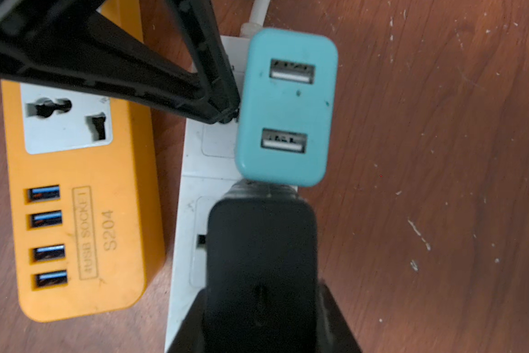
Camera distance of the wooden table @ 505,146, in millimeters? 172 mm
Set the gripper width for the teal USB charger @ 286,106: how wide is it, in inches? 1.0 in
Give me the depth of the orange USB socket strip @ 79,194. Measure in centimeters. 12.1 cm
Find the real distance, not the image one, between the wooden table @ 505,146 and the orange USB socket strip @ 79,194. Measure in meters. 0.214 m
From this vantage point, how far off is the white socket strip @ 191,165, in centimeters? 12.5 cm
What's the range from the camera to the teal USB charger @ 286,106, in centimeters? 8.5 cm
